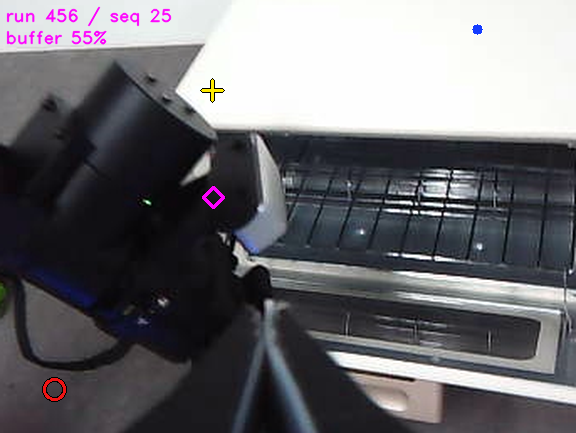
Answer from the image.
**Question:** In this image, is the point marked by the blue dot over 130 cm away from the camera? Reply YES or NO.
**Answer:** NO

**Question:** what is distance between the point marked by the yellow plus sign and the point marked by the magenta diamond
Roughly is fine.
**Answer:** 18 cm

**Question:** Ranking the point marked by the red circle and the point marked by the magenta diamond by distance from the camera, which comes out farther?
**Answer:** the point marked by the red circle

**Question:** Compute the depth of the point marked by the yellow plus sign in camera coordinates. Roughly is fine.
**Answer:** 54 cm

